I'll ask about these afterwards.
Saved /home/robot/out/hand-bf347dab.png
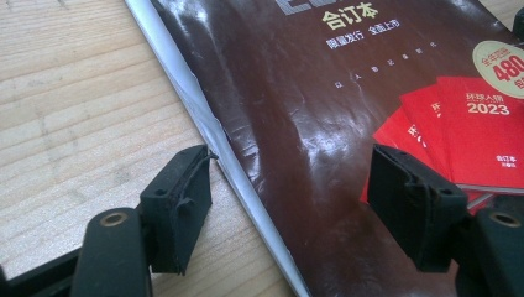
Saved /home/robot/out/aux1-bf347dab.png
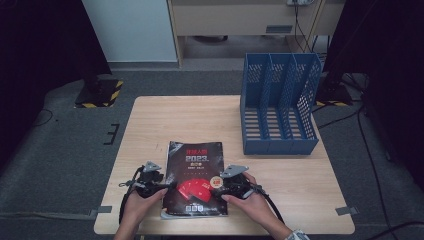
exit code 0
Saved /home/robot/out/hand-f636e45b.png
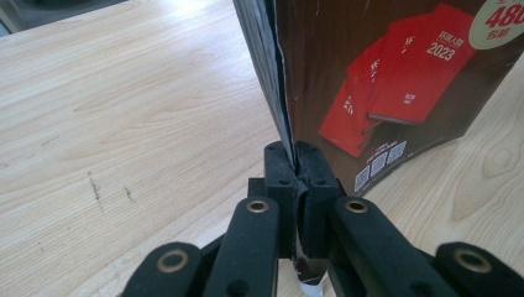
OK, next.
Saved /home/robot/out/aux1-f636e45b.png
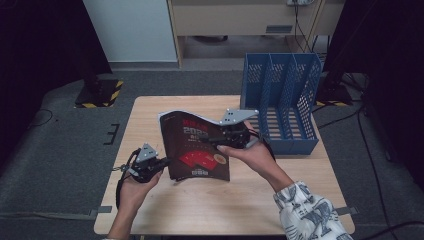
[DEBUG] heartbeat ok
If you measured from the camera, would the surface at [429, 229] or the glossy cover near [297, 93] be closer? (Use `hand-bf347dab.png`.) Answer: the surface at [429, 229]
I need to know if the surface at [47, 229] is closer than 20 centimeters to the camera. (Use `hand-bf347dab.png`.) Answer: yep
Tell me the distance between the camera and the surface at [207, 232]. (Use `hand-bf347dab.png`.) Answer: 10.7 centimeters
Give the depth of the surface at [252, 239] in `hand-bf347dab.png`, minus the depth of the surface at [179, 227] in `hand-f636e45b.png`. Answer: -8.7 centimeters
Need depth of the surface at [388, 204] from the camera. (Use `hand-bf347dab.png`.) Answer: 8.4 centimeters
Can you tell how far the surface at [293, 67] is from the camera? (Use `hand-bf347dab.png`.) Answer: 12.9 centimeters
